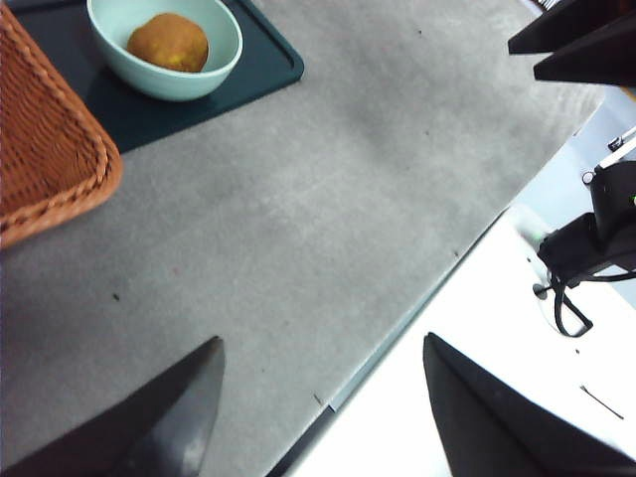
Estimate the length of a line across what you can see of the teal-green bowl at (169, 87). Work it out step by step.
Real size ≈ 10.8 cm
Opposite edges: (101, 51), (241, 51)
Size in pixels = 241 − 101 = 140 px
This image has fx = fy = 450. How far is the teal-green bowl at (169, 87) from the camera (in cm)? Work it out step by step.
Depth = focal length × real size ÷ size in pixels = 450 × 10.8 ÷ 140 = 34.7 cm
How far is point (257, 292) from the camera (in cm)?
35.3
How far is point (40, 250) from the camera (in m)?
0.300
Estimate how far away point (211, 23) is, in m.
0.413
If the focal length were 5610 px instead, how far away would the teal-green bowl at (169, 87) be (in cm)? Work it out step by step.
Depth = focal length × real size ÷ size in pixels = 5610 × 10.8 ÷ 140 = 432.8 cm
